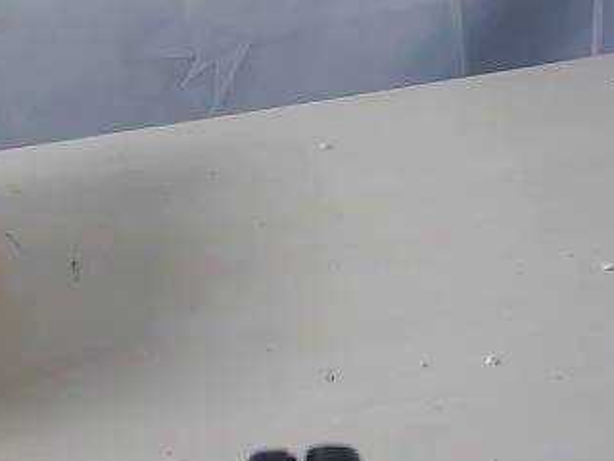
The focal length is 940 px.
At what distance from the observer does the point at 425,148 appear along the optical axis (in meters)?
0.62

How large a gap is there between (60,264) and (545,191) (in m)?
0.29

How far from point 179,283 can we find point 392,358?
133 millimetres

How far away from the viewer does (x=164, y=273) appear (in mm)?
523

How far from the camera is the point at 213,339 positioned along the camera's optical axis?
0.47 meters

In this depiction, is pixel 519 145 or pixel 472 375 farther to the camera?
pixel 519 145

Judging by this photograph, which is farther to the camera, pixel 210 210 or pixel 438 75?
pixel 438 75

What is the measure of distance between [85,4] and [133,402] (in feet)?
1.36

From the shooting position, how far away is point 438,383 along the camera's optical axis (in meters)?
0.42

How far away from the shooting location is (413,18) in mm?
783

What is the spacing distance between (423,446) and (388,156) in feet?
0.87

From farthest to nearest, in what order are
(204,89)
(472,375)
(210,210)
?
1. (204,89)
2. (210,210)
3. (472,375)

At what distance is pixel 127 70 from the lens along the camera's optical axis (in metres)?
0.78

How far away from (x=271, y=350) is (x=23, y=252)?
184 millimetres

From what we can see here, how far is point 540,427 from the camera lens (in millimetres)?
395

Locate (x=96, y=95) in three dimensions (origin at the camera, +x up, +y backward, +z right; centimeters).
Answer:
(11.1, -78.4, -17.3)

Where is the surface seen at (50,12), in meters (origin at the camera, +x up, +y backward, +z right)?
(0.170, -0.747, -0.200)

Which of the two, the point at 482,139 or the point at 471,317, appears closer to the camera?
the point at 471,317

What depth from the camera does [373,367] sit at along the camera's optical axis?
437mm

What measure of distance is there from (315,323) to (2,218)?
0.23 meters

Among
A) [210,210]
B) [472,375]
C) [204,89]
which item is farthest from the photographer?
[204,89]

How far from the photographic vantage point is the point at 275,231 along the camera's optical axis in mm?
549

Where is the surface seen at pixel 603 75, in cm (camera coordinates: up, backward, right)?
(11.1, -69.2, 21.3)
